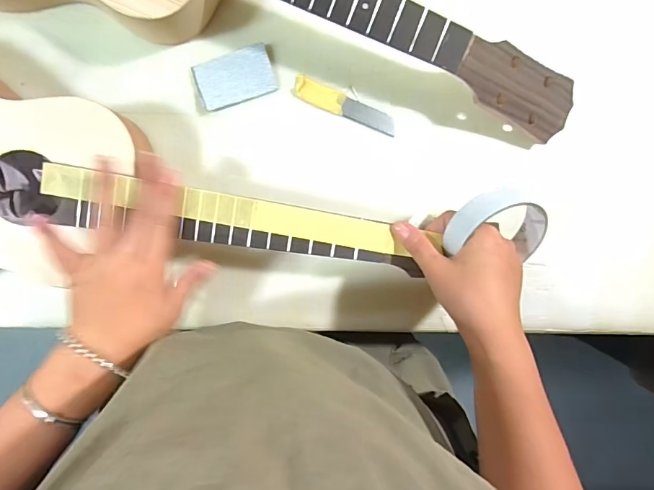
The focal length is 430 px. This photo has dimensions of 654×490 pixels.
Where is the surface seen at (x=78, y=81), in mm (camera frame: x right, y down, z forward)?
(-225, -147, 383)

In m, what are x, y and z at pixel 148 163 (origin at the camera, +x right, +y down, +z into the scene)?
(-0.139, -0.063, 0.330)

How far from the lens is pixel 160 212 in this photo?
12.75 inches

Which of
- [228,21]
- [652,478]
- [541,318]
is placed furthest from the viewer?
[652,478]

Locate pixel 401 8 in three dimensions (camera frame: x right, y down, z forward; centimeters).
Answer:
(5.8, -18.5, 33.9)

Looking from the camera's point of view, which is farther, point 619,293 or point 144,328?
point 619,293

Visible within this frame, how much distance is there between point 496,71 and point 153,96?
0.995 ft

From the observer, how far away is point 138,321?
31.7 centimetres

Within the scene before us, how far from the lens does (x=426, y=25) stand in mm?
344

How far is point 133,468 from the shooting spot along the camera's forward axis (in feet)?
0.510

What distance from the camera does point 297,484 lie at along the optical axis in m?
0.153

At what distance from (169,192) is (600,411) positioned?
1667mm

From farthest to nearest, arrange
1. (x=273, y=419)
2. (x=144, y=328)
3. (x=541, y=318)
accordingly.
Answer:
(x=541, y=318) > (x=144, y=328) > (x=273, y=419)

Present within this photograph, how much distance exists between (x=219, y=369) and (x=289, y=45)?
0.980 feet

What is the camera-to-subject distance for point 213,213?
1.132 ft

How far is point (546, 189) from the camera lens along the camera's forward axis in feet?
1.402

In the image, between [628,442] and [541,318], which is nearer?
[541,318]

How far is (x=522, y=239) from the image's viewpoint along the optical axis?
38.3 centimetres

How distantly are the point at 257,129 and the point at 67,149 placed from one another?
158mm

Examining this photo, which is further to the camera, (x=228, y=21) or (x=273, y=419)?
(x=228, y=21)

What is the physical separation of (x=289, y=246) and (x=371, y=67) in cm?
18.4

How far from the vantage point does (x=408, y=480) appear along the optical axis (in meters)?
0.164

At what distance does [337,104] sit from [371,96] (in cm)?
3.3
